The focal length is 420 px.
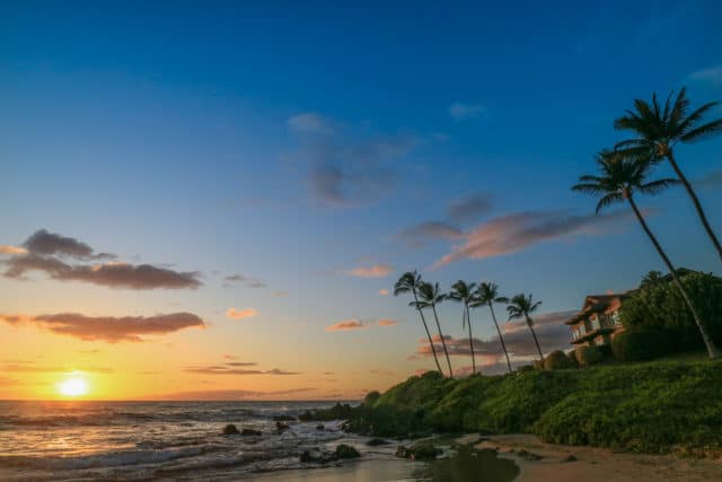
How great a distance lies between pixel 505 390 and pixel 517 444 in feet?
29.6

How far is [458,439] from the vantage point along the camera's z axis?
75.0ft

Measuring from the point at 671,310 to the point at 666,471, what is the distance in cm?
3068

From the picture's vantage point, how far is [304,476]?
15422mm

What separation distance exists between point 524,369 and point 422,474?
34.1 m

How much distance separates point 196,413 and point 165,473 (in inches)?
2476

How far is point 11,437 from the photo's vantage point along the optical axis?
107 feet

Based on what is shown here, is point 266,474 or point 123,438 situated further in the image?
point 123,438

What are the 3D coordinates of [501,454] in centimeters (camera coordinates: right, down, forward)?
(552, 838, 1647)

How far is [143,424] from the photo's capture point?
4747 centimetres

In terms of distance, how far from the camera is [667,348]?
35344 millimetres

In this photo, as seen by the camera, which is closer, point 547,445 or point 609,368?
point 547,445

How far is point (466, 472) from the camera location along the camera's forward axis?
13.5 meters

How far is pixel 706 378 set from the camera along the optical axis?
18.1m

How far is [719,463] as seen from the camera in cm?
1162

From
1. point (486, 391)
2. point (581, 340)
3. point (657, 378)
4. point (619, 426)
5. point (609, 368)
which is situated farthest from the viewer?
point (581, 340)

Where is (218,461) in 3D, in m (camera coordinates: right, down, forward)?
(-6.79, 10.47, 19.95)

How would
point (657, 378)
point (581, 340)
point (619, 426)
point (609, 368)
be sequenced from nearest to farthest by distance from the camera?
1. point (619, 426)
2. point (657, 378)
3. point (609, 368)
4. point (581, 340)

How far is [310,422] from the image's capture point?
5366 cm

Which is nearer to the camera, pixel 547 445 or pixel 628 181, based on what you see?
pixel 547 445

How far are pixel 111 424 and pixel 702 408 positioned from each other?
174 feet

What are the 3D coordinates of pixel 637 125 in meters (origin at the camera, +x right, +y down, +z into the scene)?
(18.97, -7.88, 28.70)

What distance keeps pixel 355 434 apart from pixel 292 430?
26.6ft
